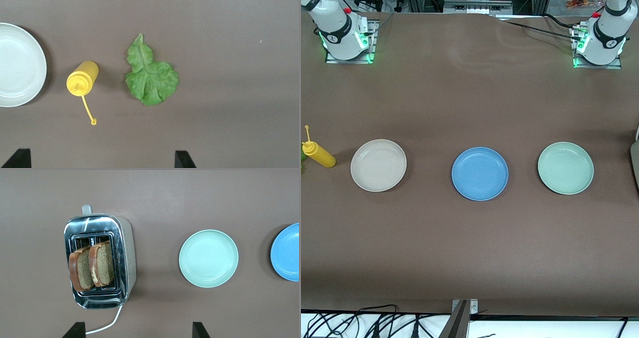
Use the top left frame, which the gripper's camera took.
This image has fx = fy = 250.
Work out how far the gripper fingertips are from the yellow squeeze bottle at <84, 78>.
282 millimetres.
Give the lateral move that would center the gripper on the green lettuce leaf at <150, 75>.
Right 82 millimetres.
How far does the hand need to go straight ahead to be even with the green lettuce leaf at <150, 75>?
409 millimetres.
